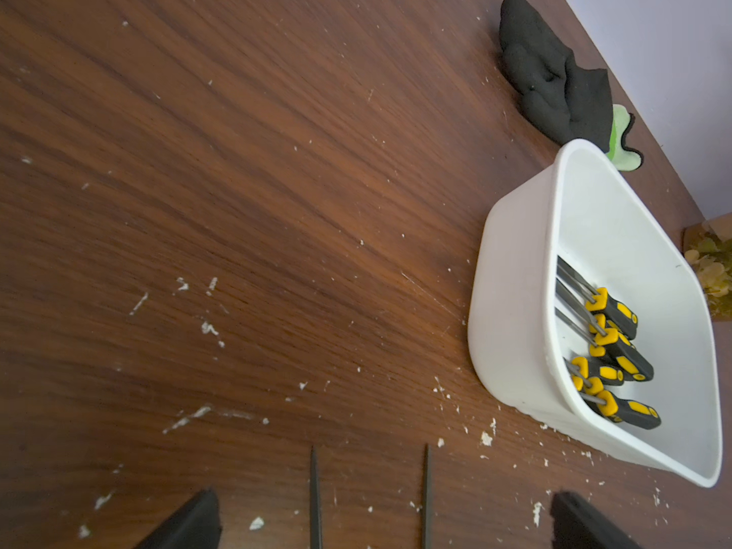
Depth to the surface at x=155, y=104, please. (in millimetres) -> 149 mm.
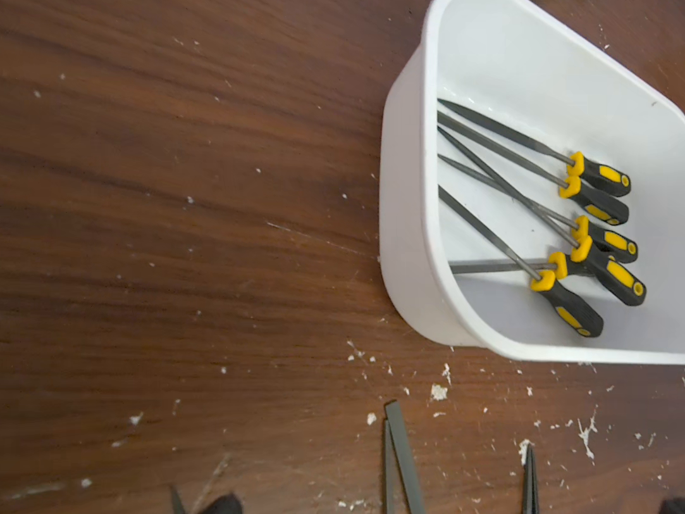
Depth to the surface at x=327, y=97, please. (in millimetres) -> 221 mm.
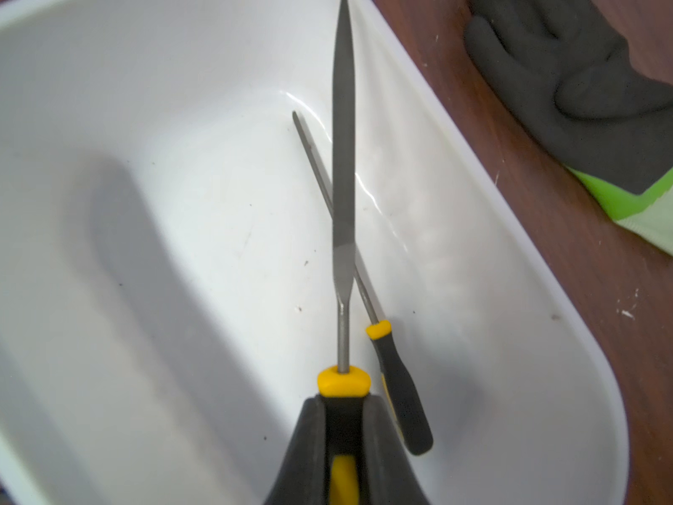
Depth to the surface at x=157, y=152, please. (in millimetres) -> 143 mm.
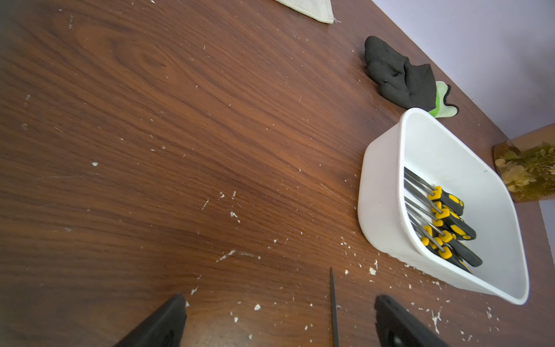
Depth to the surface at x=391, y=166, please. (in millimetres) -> 194 mm.
